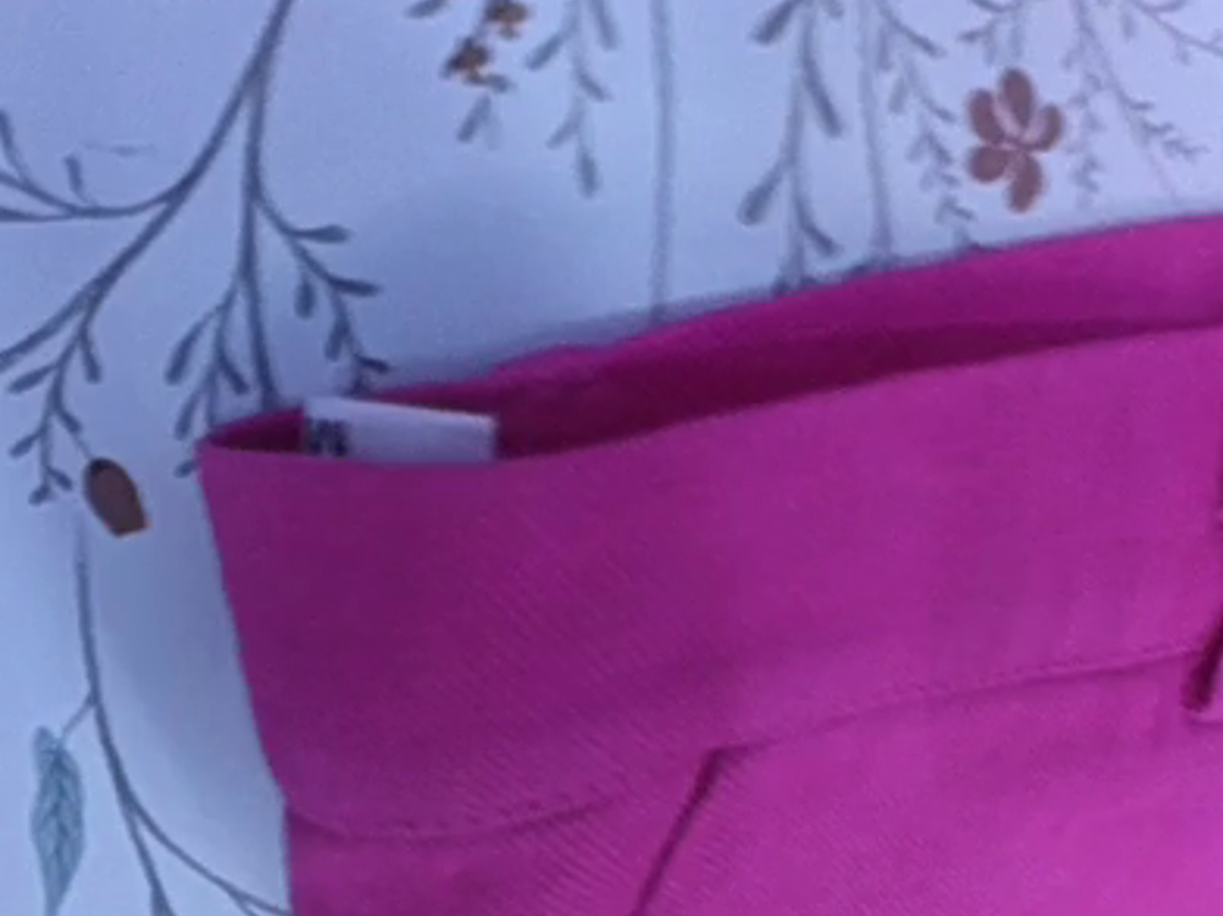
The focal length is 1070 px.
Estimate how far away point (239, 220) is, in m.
0.091
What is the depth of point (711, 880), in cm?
12.5
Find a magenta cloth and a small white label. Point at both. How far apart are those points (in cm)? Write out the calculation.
Magenta cloth: pixel (955, 658), depth ~ 11.3 cm
Small white label: pixel (345, 429), depth ~ 9.4 cm
Gap across the image ~ 6.8 cm
Depth gap = 11.3 - 9.4 = 1.9 cm
Distance = sqrt(gap across the image**2 + depth gap**2) = sqrt(6.8**2 + 1.9**2) = 7.1 cm
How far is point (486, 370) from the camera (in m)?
0.101
